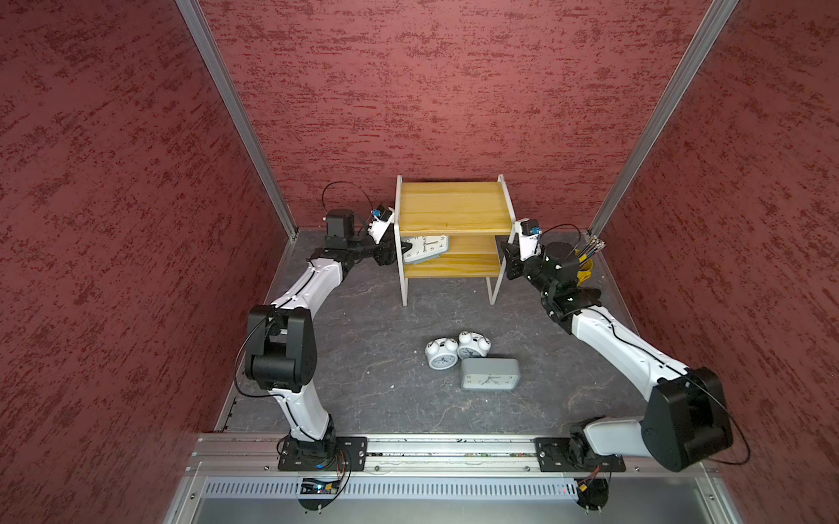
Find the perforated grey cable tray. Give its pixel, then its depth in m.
(561, 487), 0.720 m
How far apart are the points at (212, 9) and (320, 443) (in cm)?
99.4
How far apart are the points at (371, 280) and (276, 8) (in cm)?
75.3
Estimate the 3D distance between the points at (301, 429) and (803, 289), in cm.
96.0
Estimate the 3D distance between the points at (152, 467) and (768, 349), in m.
1.26
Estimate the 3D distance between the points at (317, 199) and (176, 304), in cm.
58.7
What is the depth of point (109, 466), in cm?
55.9
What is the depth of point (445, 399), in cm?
84.1
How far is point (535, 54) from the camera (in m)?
0.79
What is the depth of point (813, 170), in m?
0.56
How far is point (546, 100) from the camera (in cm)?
88.2
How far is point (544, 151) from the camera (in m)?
1.01
